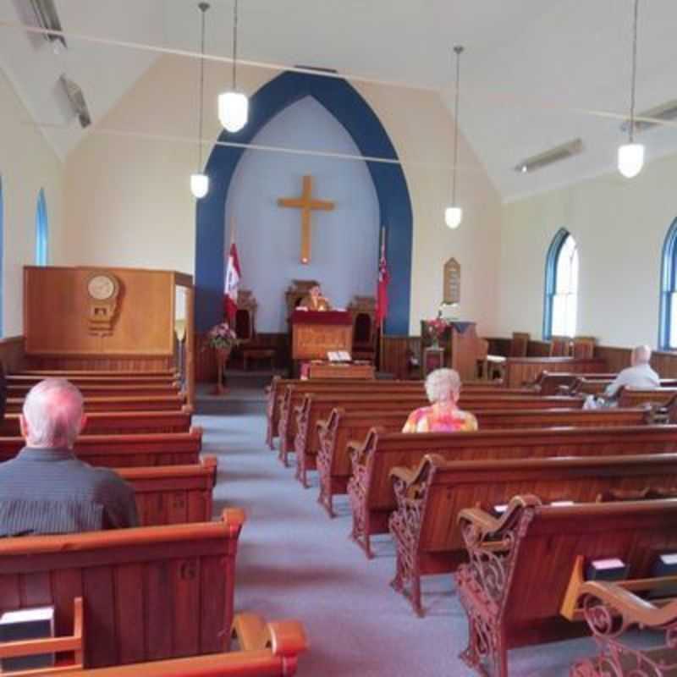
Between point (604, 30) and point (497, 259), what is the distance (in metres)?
5.13

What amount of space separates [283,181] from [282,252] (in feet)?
4.17

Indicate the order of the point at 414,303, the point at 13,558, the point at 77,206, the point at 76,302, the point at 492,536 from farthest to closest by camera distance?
the point at 414,303 → the point at 77,206 → the point at 76,302 → the point at 492,536 → the point at 13,558

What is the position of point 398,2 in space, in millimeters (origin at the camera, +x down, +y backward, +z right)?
(-4272, -7629, 758)

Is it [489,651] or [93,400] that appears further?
[93,400]

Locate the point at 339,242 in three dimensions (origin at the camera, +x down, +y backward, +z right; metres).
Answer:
(-1.78, -11.10, 0.02)

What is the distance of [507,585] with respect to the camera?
198cm

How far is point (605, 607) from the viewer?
5.52 feet

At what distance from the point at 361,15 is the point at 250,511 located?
6883mm

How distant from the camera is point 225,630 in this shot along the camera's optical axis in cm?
173

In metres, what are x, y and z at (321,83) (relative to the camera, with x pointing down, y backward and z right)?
(-4.39, -10.33, -0.28)

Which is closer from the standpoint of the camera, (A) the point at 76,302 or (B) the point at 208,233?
(A) the point at 76,302

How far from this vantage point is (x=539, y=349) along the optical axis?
10492 millimetres

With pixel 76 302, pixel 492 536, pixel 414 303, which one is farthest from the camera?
pixel 414 303

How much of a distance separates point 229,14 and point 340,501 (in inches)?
277

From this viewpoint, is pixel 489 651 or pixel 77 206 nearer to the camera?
pixel 489 651

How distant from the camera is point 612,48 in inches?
279

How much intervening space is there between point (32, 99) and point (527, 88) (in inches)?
253

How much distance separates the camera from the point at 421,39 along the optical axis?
866 cm

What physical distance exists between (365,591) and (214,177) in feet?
27.3

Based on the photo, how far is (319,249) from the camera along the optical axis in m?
11.0

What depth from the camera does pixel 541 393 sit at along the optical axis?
5.95 metres

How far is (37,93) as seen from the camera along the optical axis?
20.2 feet
